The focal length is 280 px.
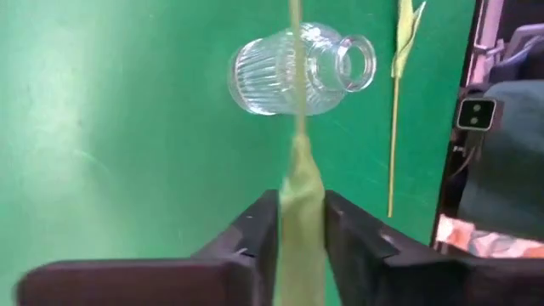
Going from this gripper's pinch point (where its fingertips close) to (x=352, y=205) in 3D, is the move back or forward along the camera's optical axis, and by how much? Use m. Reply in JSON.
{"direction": "back", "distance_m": 0.021}

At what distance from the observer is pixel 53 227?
0.666 ft

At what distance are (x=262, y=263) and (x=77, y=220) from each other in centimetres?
20.9

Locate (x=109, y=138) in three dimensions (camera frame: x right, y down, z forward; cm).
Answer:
(-12.7, -1.3, 21.0)

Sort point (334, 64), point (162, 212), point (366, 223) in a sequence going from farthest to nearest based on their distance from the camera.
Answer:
point (162, 212)
point (334, 64)
point (366, 223)

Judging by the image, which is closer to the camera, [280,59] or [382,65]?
[280,59]

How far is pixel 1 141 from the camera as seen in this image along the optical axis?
18.2 centimetres

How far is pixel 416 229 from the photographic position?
411 mm

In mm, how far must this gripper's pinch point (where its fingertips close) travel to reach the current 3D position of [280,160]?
175

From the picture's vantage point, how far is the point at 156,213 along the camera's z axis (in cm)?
23.6

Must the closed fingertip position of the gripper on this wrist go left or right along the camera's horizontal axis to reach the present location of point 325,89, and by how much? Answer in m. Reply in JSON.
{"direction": "right", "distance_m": 0.020}

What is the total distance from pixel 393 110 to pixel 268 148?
17.9 cm

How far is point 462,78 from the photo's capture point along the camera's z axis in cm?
40.8

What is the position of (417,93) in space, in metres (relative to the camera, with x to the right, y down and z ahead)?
(0.190, -0.082, 0.365)

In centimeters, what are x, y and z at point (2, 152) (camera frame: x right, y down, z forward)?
(-18.3, -0.2, 18.3)

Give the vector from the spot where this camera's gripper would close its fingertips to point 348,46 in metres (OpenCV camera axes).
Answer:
(0.030, -0.080, 0.042)

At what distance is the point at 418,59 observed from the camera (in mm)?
355

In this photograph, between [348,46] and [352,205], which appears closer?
[352,205]

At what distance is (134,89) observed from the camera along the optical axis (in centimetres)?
21.3

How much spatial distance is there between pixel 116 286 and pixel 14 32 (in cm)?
22.6

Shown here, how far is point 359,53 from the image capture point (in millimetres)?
158

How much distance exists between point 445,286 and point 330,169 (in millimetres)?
279

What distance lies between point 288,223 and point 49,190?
0.196m

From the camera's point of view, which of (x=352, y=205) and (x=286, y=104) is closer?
(x=352, y=205)

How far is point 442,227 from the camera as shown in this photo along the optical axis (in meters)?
0.449

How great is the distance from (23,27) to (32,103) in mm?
48

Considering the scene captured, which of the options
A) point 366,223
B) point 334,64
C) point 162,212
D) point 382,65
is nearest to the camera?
point 366,223
